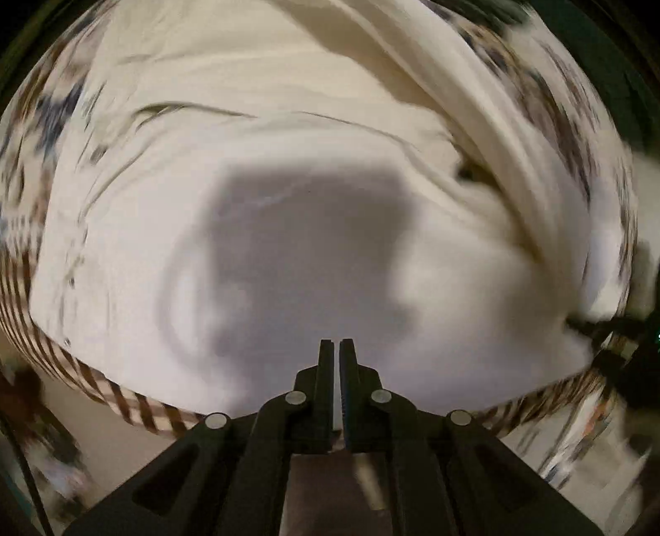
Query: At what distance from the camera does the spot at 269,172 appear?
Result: 158mm.
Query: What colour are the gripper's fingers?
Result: The gripper's fingers are black.
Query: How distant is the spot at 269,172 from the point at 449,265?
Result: 147mm.
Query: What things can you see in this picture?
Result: I can see a piece of plain fabric, patterned cloth around and under it, a two-fingered gripper, and some blurry clutter near the edges.
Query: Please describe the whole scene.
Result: A gripper with two fingers points at a rumpled white cloth, which is folded over itself near the top and has a shadow across its middle. The cloth lies on patterned fabric with a brown checked edge. Blurry items and a dark object at the right can be seen around the sides.
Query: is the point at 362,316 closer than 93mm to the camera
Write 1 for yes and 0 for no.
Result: 0
